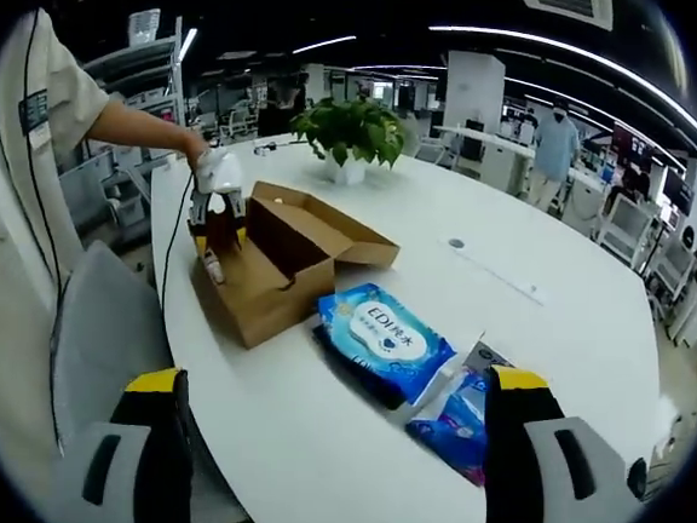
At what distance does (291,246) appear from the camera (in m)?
0.432

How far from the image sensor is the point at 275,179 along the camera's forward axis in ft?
2.878

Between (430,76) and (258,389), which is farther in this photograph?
(430,76)

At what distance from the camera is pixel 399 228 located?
60.2 centimetres

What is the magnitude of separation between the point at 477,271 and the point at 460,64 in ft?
18.952

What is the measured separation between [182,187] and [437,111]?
5.675 metres

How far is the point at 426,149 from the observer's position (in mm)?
2628

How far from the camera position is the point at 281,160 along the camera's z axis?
3.610 feet

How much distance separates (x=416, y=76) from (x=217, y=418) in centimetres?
666.5

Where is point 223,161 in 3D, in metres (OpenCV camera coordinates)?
(-0.192, -0.155, 0.339)

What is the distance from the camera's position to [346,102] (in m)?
0.653

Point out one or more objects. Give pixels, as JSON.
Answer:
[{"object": "table", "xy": [311, 483]}]

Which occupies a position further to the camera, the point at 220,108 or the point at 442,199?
the point at 220,108

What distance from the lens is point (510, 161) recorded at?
2359 millimetres

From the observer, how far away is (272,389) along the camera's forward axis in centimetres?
27.8

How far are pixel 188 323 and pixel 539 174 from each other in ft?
9.590

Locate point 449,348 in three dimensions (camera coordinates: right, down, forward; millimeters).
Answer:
(126, 107, 286)

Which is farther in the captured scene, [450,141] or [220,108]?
[220,108]
